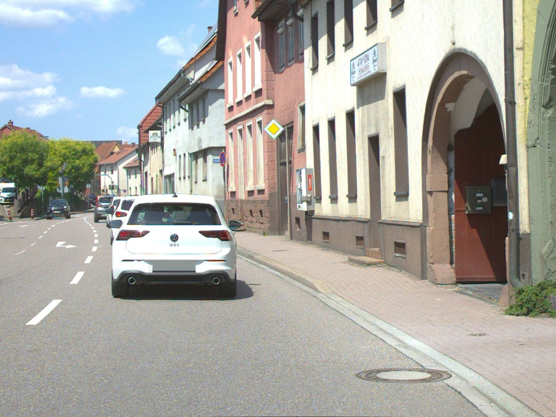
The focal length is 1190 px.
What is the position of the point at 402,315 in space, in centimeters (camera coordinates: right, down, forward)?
(150, 127, 1429)

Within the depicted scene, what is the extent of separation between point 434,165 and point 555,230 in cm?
505

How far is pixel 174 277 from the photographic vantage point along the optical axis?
51.8 feet

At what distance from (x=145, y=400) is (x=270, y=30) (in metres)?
29.9

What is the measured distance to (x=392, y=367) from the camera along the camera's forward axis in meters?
10.2

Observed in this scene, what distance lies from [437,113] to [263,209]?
2238 cm

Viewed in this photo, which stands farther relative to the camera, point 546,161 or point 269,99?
point 269,99

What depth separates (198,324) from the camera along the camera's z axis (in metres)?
13.3

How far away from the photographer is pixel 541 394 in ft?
28.3

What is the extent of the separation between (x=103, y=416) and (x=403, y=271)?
11599 millimetres

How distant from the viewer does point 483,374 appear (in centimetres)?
971

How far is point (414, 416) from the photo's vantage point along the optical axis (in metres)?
8.01

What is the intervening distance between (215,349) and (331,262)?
37.3 ft

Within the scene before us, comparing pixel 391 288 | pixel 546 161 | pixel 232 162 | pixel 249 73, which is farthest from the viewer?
pixel 232 162

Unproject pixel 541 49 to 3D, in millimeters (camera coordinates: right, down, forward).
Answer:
(2914, -1746, 13114)

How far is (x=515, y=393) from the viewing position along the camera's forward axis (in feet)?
28.7

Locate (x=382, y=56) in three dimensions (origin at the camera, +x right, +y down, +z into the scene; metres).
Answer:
(1.82, -2.61, 20.65)

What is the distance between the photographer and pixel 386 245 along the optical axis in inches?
864

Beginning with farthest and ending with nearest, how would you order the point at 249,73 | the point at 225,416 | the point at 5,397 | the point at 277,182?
the point at 249,73 → the point at 277,182 → the point at 5,397 → the point at 225,416

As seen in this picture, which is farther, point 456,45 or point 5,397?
point 456,45

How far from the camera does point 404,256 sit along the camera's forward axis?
65.3 feet

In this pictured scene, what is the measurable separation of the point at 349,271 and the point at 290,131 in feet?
41.7

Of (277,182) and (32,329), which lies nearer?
(32,329)
